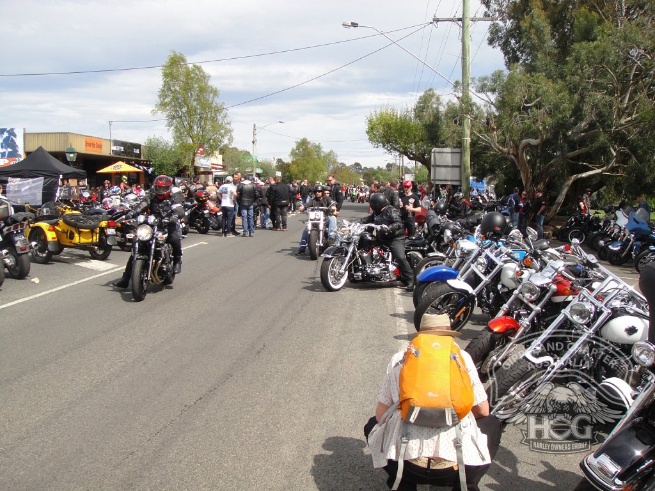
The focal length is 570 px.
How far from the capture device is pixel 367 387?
16.7 feet

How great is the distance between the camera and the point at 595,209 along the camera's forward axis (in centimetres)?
2542

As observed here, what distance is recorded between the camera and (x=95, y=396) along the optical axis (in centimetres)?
482

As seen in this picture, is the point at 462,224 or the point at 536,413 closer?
the point at 536,413

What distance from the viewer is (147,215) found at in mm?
8828

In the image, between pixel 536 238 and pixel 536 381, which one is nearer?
pixel 536 381

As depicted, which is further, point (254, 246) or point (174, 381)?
point (254, 246)

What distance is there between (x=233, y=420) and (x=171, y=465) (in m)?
0.73

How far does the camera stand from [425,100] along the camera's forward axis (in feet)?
118

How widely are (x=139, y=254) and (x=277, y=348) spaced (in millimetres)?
3303

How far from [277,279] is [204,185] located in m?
13.1

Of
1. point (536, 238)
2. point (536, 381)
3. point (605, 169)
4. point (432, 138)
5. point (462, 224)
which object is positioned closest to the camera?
point (536, 381)

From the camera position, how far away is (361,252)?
32.2 ft

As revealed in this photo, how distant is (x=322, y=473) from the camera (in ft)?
11.9

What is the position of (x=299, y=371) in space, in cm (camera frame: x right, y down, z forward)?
(-28, 122, 551)

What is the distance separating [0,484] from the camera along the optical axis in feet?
11.3

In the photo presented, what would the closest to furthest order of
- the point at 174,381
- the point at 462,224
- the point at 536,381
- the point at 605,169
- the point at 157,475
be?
the point at 157,475 → the point at 536,381 → the point at 174,381 → the point at 462,224 → the point at 605,169

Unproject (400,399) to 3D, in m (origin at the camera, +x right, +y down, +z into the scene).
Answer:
(0.35, 0.74, 2.71)

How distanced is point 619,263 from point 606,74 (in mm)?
6317

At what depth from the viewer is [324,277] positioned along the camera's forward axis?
940cm

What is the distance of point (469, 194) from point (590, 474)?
762 inches

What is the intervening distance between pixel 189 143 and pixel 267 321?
121ft

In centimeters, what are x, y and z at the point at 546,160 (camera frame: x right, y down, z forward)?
(857, -332, 2217)
